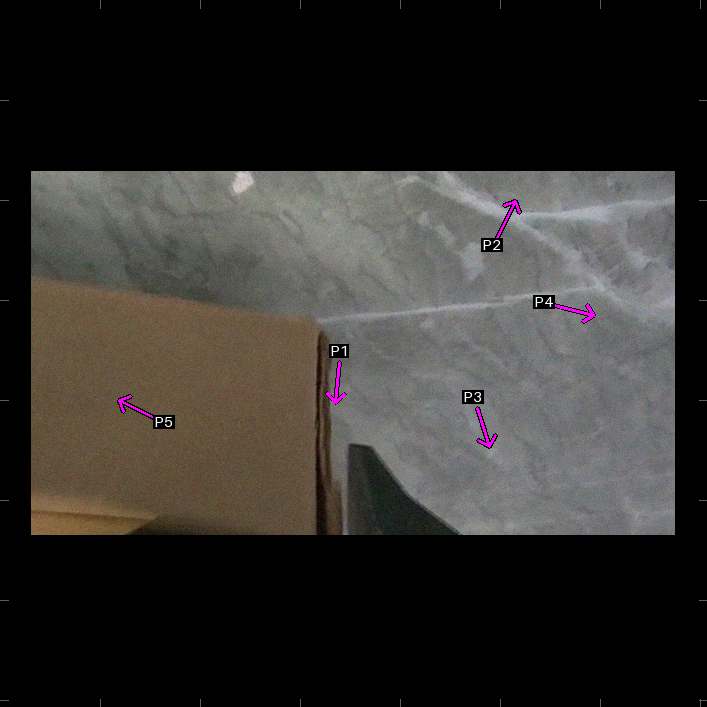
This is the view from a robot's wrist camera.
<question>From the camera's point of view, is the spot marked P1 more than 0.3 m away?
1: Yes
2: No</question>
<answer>2</answer>
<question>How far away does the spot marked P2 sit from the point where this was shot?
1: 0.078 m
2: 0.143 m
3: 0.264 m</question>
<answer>2</answer>
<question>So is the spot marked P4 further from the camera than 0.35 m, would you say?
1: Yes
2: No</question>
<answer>2</answer>
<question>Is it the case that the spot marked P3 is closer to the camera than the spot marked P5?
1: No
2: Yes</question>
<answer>1</answer>
